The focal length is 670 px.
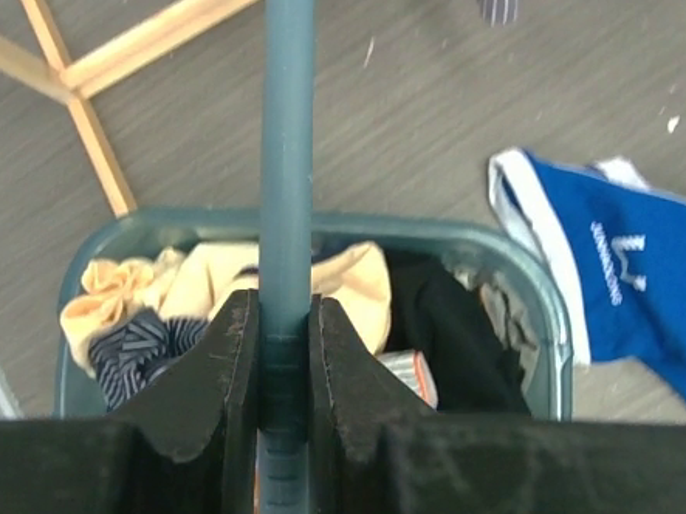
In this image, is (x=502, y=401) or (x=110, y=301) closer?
(x=502, y=401)

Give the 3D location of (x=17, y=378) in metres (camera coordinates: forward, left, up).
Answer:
(0.585, 0.294, -0.110)

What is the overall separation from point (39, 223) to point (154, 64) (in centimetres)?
17.9

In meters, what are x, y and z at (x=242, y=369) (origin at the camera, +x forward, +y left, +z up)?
(0.101, 0.015, -0.017)

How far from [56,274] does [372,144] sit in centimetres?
30.4

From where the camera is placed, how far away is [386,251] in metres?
0.478

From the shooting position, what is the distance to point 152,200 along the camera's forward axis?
0.578 m

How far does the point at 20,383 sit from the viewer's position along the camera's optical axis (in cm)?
58.4

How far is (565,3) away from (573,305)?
241 millimetres

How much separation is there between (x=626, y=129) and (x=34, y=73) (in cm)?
46.6

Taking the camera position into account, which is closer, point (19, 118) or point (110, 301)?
point (110, 301)

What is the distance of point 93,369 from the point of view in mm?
481

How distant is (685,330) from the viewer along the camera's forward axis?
0.464 m

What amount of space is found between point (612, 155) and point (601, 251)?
83mm

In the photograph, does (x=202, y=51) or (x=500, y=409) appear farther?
(x=202, y=51)

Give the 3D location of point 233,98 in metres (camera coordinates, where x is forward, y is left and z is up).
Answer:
(0.573, 0.096, 0.138)

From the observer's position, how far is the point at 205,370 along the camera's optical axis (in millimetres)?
95

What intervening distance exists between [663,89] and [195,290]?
39.0 cm

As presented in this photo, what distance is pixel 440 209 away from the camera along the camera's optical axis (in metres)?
0.546

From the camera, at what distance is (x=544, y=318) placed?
0.453 meters

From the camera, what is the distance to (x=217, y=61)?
0.577 m

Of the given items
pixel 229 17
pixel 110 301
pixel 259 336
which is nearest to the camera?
pixel 259 336

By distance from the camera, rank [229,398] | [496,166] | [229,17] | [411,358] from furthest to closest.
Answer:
[229,17], [496,166], [411,358], [229,398]
